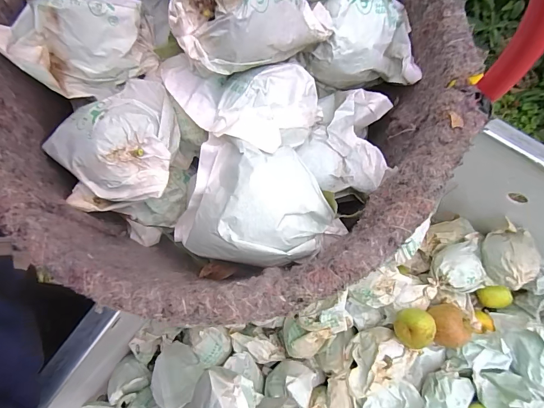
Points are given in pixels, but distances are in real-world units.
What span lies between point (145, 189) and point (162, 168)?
0.077ft

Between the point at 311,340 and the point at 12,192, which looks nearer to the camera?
the point at 12,192

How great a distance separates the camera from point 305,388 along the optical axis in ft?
2.17

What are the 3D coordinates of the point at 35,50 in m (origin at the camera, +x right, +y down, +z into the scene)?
(-0.187, -0.121, 0.265)

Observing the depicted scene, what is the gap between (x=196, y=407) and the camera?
1.418ft

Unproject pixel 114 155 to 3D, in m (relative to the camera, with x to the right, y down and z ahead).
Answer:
(-0.123, -0.038, 0.265)

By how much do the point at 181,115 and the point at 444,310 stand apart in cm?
57.7

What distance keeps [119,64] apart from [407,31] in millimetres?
262

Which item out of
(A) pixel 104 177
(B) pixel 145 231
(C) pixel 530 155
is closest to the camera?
(A) pixel 104 177

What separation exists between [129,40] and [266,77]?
4.96 inches

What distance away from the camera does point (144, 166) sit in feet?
0.91

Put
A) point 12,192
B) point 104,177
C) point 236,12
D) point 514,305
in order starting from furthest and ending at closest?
point 514,305
point 104,177
point 236,12
point 12,192

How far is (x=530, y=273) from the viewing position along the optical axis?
619 millimetres

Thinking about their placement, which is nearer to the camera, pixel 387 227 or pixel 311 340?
pixel 387 227

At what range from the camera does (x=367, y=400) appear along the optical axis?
0.66 metres

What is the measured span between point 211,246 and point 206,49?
0.15 m

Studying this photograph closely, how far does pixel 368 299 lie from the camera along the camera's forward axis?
625 millimetres

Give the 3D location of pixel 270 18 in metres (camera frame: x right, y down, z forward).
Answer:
(-0.002, -0.135, 0.251)

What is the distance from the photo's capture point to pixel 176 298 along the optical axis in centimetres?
20.6

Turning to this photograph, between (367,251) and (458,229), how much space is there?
1.829ft

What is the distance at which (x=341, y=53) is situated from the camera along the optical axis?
30.4cm

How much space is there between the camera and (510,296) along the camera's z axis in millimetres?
698

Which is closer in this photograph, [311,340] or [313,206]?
[313,206]
